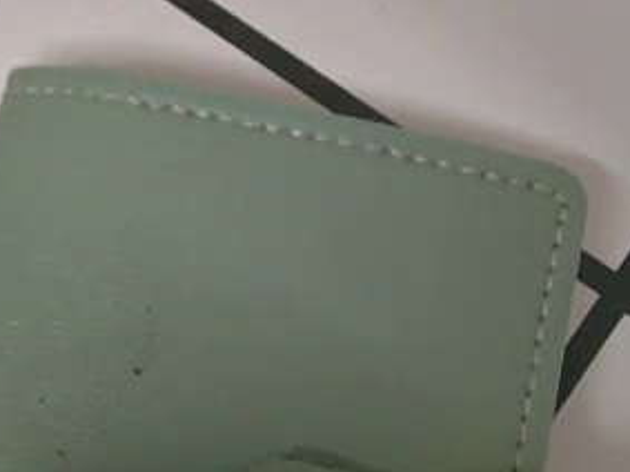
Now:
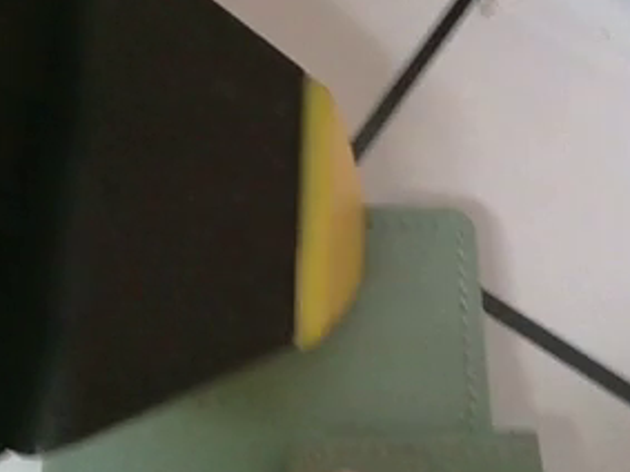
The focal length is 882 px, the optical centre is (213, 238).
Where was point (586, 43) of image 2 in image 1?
out of view
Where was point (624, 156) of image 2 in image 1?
out of view
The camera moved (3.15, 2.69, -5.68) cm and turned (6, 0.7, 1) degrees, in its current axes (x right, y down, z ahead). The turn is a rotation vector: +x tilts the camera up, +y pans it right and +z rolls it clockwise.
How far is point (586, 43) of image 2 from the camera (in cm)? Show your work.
In image 1: out of view, so can't triangulate
Estimated depth ~ 17.9 cm
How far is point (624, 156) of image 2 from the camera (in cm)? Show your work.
In image 1: out of view, so can't triangulate
Estimated depth ~ 17.1 cm
